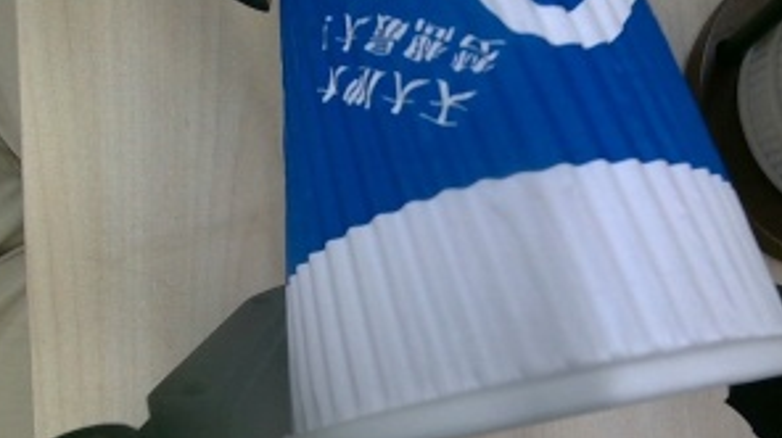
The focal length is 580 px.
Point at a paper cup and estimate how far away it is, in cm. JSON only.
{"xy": [532, 286], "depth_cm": 5.2}
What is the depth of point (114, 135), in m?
0.17
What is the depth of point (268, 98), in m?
0.18
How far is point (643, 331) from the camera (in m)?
0.05
